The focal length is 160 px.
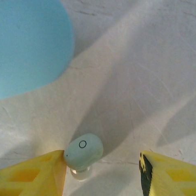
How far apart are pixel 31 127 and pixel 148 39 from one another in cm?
7.9

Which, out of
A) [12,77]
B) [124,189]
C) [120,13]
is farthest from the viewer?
[124,189]

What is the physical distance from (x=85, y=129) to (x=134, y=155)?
35mm

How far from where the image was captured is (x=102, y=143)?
0.309ft

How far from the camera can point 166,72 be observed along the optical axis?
3.45 inches

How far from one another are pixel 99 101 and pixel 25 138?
0.153 ft

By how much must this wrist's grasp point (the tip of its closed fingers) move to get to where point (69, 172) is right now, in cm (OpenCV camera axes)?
(-2.0, 1.0, 0.4)

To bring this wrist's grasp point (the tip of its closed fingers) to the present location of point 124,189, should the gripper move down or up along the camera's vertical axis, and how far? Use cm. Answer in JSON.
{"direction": "down", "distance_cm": 2.4}

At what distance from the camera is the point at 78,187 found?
0.10m

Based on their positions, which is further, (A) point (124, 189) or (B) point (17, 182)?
(A) point (124, 189)

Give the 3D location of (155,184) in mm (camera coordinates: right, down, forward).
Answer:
(25, 38, 68)

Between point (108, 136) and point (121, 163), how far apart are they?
20 millimetres

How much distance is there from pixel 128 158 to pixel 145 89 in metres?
0.04

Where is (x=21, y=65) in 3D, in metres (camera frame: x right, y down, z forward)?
(-0.027, -0.011, 0.058)

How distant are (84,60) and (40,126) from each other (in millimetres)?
43

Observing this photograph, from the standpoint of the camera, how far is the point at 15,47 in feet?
0.18

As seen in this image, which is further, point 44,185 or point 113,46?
point 113,46

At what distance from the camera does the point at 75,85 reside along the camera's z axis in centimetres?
8.5

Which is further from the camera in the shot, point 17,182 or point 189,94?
point 189,94

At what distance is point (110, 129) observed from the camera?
9.2cm

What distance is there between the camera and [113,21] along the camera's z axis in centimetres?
8.0

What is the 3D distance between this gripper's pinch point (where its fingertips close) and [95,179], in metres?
0.02

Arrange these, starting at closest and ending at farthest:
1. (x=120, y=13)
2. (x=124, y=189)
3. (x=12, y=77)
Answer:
(x=12, y=77) < (x=120, y=13) < (x=124, y=189)

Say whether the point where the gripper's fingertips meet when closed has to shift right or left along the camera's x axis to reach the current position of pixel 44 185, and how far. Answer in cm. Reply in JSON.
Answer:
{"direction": "left", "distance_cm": 2.4}

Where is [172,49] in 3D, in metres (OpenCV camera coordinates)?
(0.040, -0.026, 0.085)

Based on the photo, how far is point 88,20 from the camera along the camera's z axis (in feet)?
0.26

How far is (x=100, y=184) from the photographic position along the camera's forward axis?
0.329 feet
